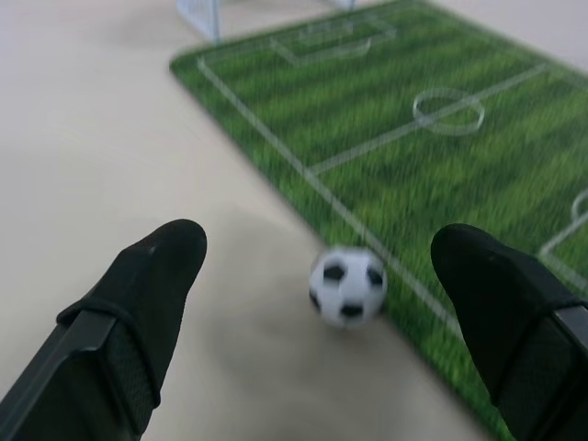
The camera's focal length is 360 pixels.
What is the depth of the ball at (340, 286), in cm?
10.3
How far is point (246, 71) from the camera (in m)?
0.184
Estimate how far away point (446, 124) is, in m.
0.164
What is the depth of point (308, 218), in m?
0.127
